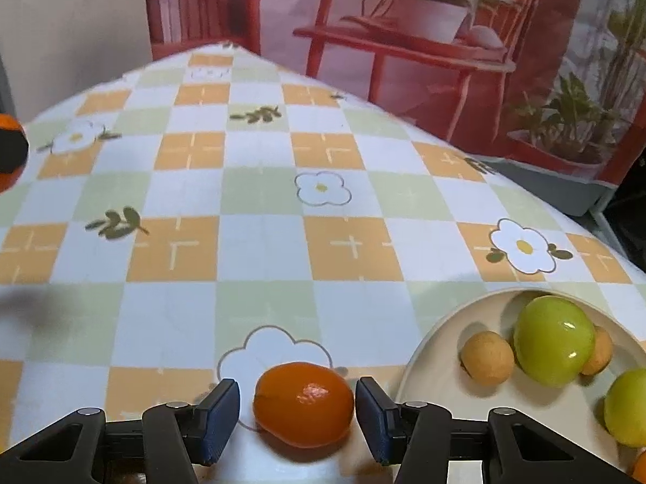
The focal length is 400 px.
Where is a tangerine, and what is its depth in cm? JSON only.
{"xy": [302, 403], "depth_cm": 15.6}
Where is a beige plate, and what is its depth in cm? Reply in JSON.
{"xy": [437, 378], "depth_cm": 18.6}
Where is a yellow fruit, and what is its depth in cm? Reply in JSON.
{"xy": [488, 356], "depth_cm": 17.8}
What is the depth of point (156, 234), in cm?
24.9
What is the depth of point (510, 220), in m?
0.283
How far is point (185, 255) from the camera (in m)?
0.239
